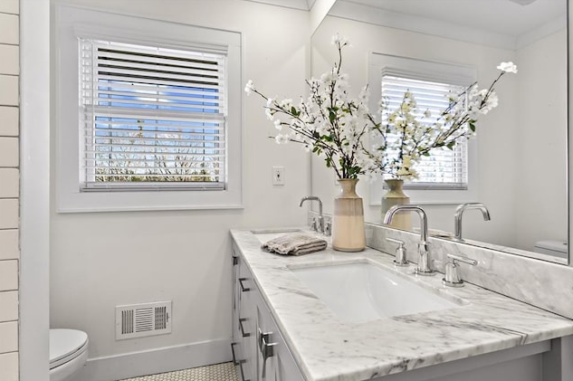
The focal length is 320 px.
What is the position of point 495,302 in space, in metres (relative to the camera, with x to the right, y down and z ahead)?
(0.53, 0.28, 0.80)

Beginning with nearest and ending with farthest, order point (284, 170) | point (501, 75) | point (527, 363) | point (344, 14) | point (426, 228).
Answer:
point (527, 363) → point (501, 75) → point (426, 228) → point (344, 14) → point (284, 170)

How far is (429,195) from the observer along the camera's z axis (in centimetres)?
122

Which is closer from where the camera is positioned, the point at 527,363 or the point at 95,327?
the point at 527,363

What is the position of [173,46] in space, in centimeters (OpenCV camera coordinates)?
(-68, -87, 191)

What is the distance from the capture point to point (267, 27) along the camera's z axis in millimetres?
2090

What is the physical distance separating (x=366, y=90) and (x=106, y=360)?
205cm

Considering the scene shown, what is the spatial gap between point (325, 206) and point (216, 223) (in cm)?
69

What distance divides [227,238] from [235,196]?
27cm

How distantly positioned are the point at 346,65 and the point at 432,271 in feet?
3.83

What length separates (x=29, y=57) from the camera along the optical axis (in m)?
0.64

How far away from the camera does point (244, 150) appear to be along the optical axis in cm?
203

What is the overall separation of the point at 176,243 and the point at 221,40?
4.26 feet

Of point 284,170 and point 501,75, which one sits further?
point 284,170

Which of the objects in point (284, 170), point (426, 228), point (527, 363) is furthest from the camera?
point (284, 170)

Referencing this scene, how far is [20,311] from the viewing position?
0.64m

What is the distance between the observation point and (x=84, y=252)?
1782 mm

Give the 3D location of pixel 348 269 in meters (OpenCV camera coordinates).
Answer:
(0.25, 0.31, 1.25)

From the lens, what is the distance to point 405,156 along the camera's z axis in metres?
1.34

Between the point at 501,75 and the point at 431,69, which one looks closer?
the point at 501,75

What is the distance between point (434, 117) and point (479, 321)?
0.76 m

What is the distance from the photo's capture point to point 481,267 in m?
0.92

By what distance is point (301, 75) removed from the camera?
2149mm
